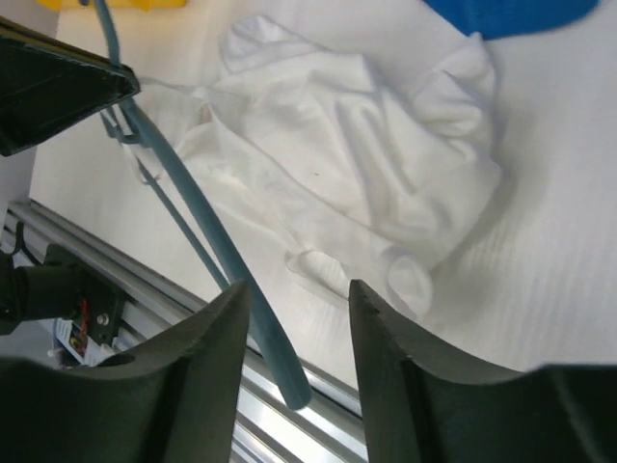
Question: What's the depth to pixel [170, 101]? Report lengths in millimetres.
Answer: 388 mm or so.

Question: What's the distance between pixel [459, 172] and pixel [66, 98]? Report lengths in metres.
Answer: About 0.225 m apart.

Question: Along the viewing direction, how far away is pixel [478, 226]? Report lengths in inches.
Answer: 8.3 in.

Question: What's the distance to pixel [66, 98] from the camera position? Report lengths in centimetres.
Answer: 22.0 cm, roughly.

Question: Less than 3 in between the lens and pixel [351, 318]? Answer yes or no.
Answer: No.

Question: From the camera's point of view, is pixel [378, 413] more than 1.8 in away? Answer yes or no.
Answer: Yes.

